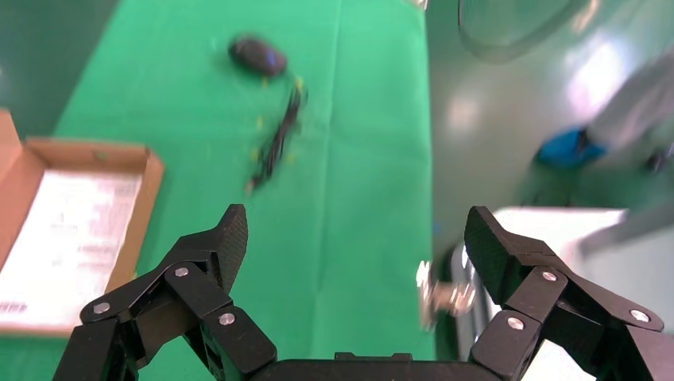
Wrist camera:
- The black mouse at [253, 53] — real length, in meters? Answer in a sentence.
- Taking its longest dimension, the black mouse at [253, 53] measures about 0.106m.
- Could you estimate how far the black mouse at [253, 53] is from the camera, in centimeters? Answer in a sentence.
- Seen from the camera, the black mouse at [253, 53] lies at a depth of 60.5cm.
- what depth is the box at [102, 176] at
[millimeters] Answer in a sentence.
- Along the camera's viewing axis, the box at [102, 176] is 510mm out.
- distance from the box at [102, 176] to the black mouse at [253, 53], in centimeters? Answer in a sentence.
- Measured in 3D, the distance from the box at [102, 176] to the black mouse at [253, 53] is 31.5cm.
